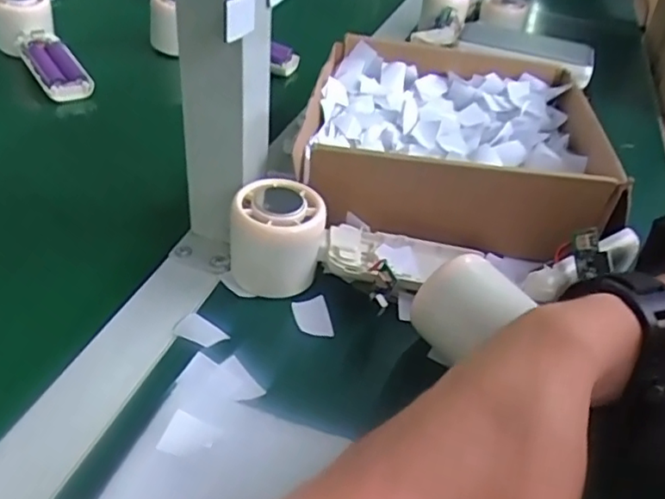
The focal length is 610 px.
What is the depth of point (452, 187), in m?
0.443
